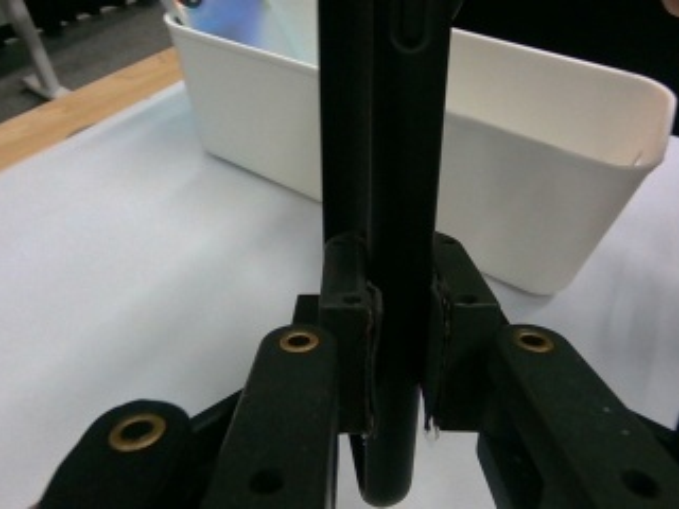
(1) Estimate the camera's range to the case at column 385, row 128. Use cm. No need to be exact. Leave out the unit.
Solution: 7
(2) Find the depth of the white oblong bin at column 533, row 181. Use cm. No need to be exact. Leave out the unit.
Solution: 20
(3) is the surface at column 215, row 198 further away than 23 cm from cam
Solution: yes
(4) Tell me if the surface at column 56, row 88 is nearer to the camera than 80 cm.
Solution: no
